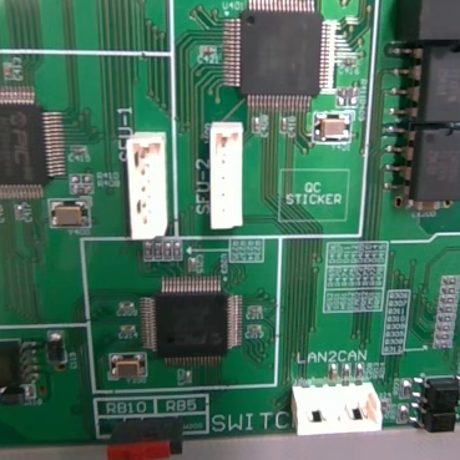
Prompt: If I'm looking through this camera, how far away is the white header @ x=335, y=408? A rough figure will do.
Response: 3 in or so.

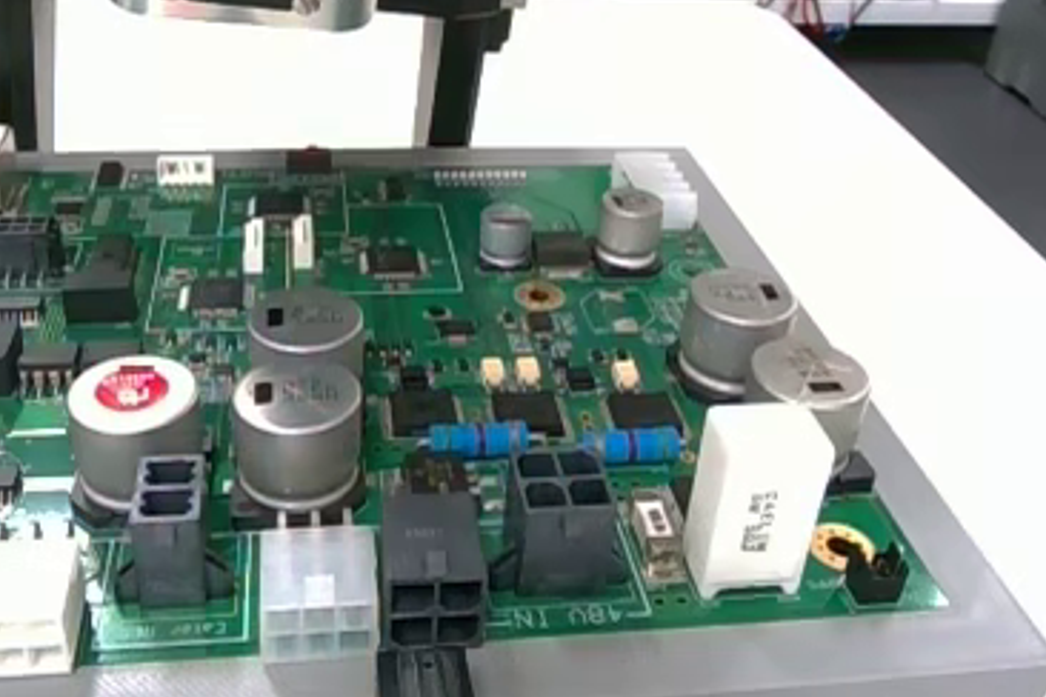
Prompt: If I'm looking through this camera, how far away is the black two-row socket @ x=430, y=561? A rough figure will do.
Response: 5 in or so.

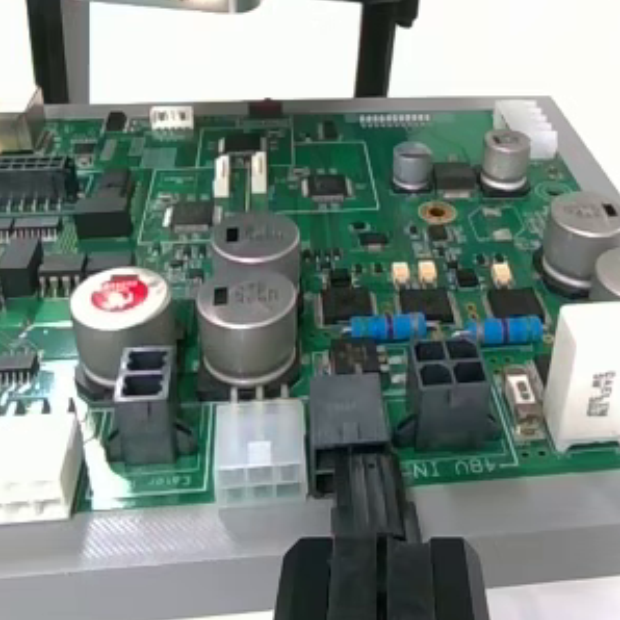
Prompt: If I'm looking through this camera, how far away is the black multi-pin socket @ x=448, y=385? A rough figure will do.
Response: 5 in or so.

